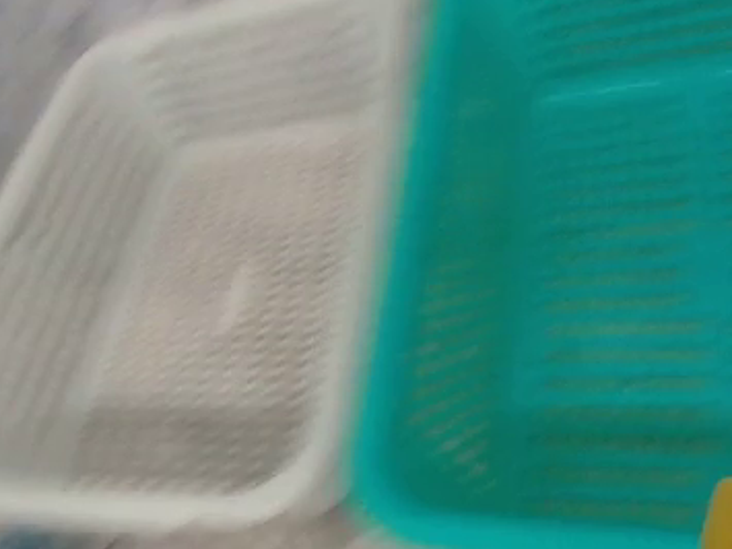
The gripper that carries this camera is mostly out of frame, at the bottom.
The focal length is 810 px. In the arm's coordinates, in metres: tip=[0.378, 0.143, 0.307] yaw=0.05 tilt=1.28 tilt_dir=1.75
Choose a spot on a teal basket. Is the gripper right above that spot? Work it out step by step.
Teal basket: at (675, 261)
Going straight down, the gripper lands: below the image
Gap right in the image ≈ 0.089 m
Gap up in the image ≈ 0.238 m
Image right, in the arm's axes = (cos(yaw), sin(yaw)) = (cos(0.05), sin(0.05)) = (0.999, 0.050)
Image up, in the arm's axes = (-sin(yaw), cos(yaw)) = (-0.050, 0.999)
Move = gap right · image right + gap up · image up = 0.089 · (0.999, 0.050) + 0.238 · (-0.050, 0.999) = (0.077, 0.242) m
New position = tip + move = (0.378, 0.143) + (0.077, 0.242) = (0.455, 0.385) m
Distance to move = √(0.077² + 0.242²) = 0.254 m
Lined up (within 0.02 m)? 0.254 ≥ 0.02, so no
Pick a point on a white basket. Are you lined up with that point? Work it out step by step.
White basket: at (139, 353)
Going straight down, the gripper lands: below the image
Gap right in the image ≈ -0.232 m
Gap up in the image ≈ 0.275 m
Image right, in the arm's axes = (cos(yaw), sin(yaw)) = (cos(0.05), sin(0.05)) = (0.999, 0.050)
Image up, in the arm's axes = (-sin(yaw), cos(yaw)) = (-0.050, 0.999)
Move = gap right · image right + gap up · image up = -0.232 · (0.999, 0.050) + 0.275 · (-0.050, 0.999) = (-0.246, 0.263) m
New position = tip + move = (0.378, 0.143) + (-0.246, 0.263) = (0.132, 0.406) m
Distance to move = √((-0.246)² + 0.263²) = 0.360 m
Lined up (within 0.02 m)? 0.360 ≥ 0.02, so no
